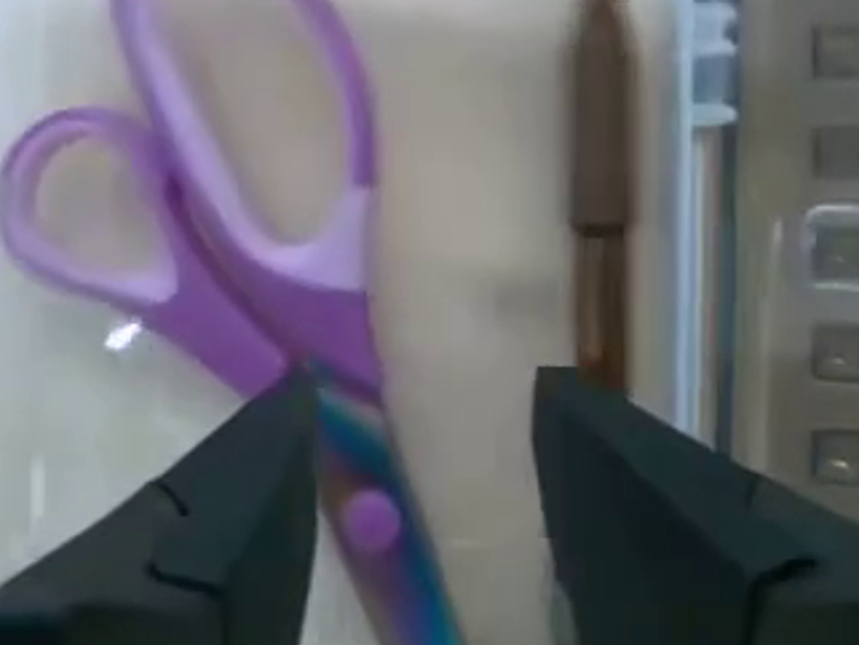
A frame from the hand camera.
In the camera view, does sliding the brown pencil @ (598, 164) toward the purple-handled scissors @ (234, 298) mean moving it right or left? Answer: left
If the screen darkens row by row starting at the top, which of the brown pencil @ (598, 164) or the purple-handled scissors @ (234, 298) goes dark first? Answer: the brown pencil
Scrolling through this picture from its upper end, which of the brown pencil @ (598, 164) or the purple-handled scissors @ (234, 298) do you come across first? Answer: the brown pencil
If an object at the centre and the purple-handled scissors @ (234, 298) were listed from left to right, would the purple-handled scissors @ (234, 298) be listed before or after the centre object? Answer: before
